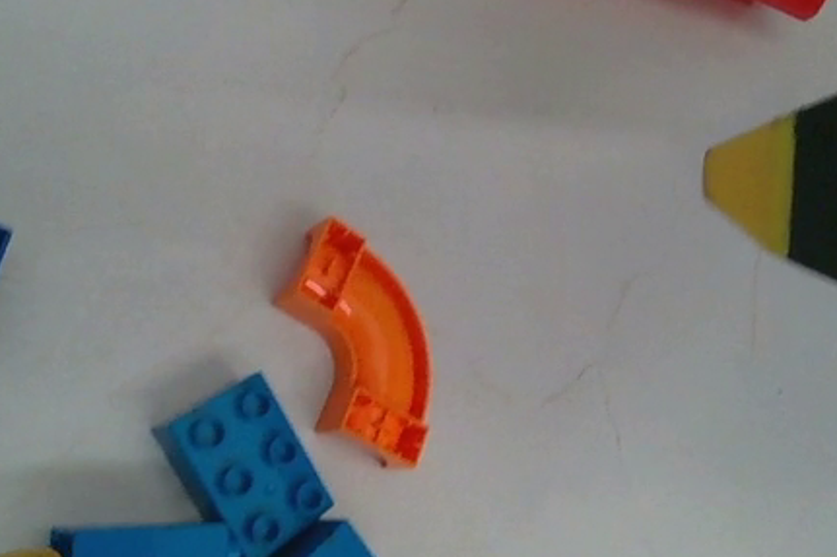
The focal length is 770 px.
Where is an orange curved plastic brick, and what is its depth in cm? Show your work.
Pixel: (344, 294)
Edge pixels: (320, 224), (399, 466)
Span in the image = √((399 − 320)² + (466 − 224)²) = 255 px
Physical span ≈ 8.4 cm
Depth = focal length × physical span ÷ span in the image = 770 × 8.4 ÷ 255 = 25.4 cm
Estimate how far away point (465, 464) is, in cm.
29.0
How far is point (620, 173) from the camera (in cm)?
38.3
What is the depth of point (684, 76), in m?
0.44
